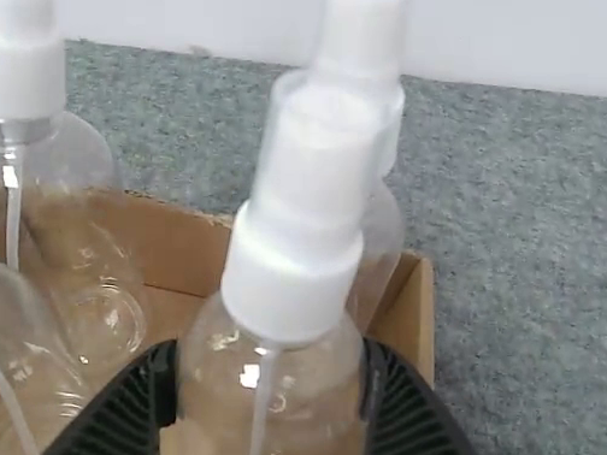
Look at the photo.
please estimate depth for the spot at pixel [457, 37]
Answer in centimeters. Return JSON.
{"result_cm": 41.4}
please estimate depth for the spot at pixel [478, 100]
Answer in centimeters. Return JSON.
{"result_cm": 42.4}
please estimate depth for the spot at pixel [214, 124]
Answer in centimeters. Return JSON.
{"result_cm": 38.9}
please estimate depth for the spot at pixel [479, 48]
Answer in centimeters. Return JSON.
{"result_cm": 42.0}
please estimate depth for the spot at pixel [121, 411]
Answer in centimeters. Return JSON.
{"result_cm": 9.6}
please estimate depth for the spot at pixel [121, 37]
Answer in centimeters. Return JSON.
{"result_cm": 41.9}
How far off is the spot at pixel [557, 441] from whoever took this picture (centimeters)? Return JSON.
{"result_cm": 25.9}
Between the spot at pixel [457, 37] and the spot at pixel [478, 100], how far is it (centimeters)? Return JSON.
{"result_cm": 4.9}
